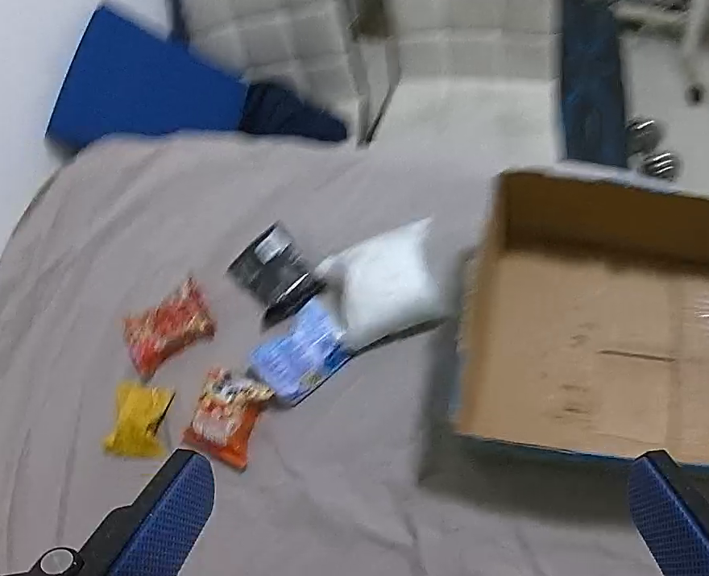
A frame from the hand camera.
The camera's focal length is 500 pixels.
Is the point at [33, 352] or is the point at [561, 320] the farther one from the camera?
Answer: the point at [33, 352]
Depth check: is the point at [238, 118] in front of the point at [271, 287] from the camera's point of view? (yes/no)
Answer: no
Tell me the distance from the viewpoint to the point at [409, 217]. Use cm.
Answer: approx. 60.7 centimetres
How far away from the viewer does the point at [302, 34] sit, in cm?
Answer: approx. 103.7 centimetres
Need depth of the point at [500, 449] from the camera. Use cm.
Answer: approx. 43.1 centimetres
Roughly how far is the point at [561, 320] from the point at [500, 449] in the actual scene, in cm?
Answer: approx. 16.1 centimetres
